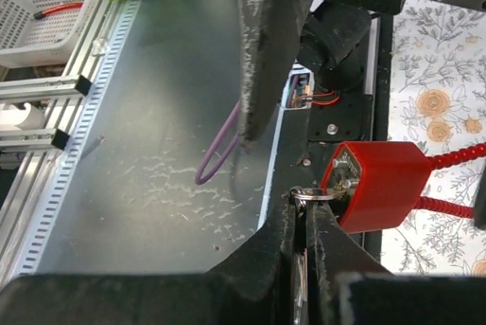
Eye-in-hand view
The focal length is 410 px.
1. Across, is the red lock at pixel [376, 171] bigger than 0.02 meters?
yes
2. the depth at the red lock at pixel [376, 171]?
0.132 meters
